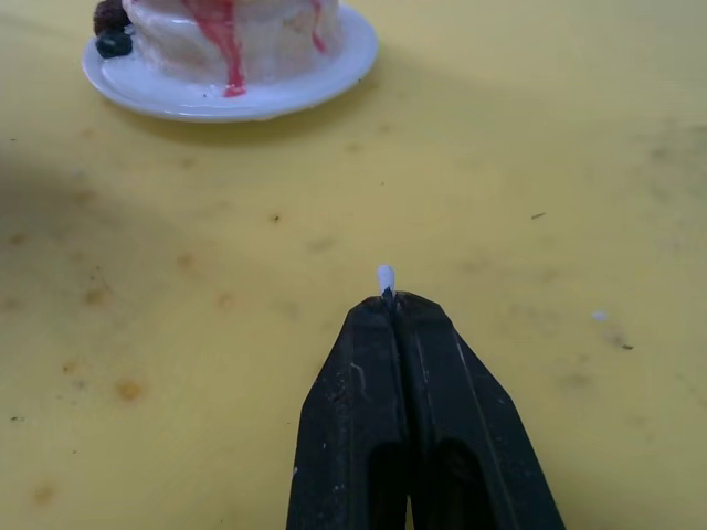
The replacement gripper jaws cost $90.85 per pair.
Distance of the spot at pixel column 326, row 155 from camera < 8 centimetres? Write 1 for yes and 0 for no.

0

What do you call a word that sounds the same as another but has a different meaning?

A homophone

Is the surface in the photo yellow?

Yes, the surface is yellow.

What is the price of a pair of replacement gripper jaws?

$90.85

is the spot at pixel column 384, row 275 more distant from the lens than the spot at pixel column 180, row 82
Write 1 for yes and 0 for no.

0

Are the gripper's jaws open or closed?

Closed

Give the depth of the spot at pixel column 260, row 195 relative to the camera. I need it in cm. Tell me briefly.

About 14.3 centimetres from the camera.

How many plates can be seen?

One plate

